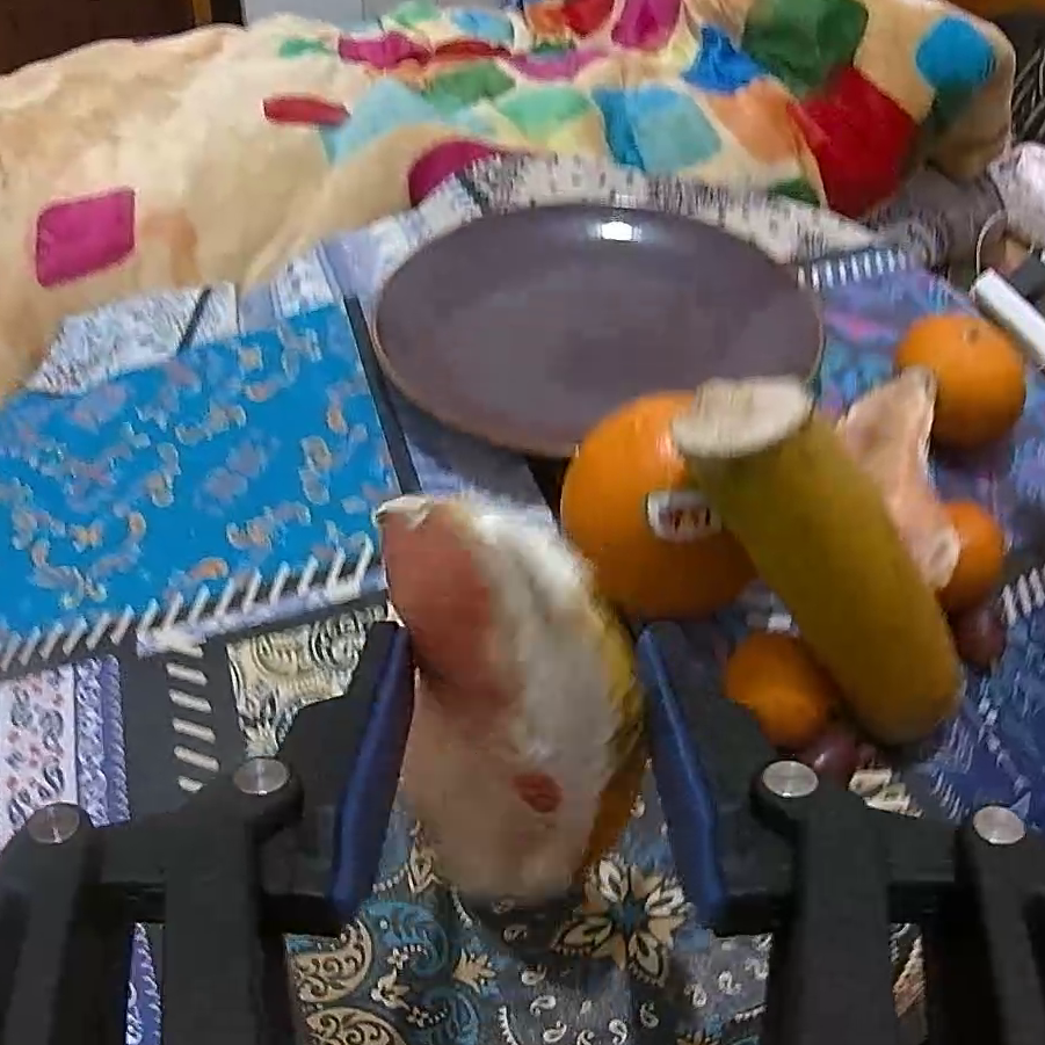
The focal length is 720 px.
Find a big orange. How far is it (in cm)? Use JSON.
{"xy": [630, 528], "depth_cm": 18.6}
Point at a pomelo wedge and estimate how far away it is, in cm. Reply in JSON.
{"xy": [516, 701], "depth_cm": 10.5}
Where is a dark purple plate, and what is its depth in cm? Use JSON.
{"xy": [595, 323], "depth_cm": 31.7}
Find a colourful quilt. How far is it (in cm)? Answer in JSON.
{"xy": [527, 96], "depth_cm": 61.7}
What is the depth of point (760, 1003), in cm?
13.1
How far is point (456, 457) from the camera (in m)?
0.27
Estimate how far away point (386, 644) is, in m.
0.11
